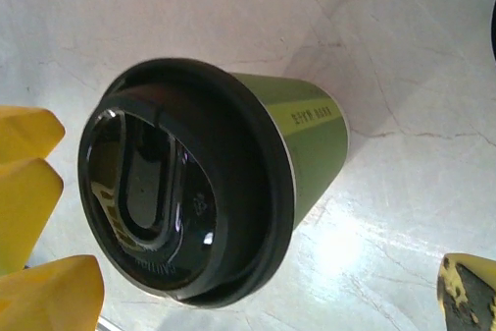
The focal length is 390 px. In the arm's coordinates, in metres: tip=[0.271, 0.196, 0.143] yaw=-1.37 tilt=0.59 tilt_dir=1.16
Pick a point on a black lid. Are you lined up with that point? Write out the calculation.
Black lid: at (181, 189)
Going straight down, the gripper lands at: (386, 163)
Offset right in the image ≈ -0.034 m
Offset up in the image ≈ 0.015 m, ignoring height (the point only appears below the landing spot because of the viewpoint)
Image right, in the arm's axes = (cos(yaw), sin(yaw)) = (cos(-1.37), sin(-1.37)) = (0.199, -0.980)
Image up, in the arm's axes = (-sin(yaw), cos(yaw)) = (0.980, 0.199)
Move = offset right * image right + offset up * image up = -0.034 * (0.199, -0.980) + 0.015 * (0.980, 0.199) = (0.008, 0.036) m
Target = tip + move = (0.271, 0.196) + (0.008, 0.036) = (0.279, 0.232) m
Distance to move = sqrt(0.008^2 + 0.036^2) = 0.037 m
Lined up (within 0.02 m)? 0.037 >= 0.02, so no
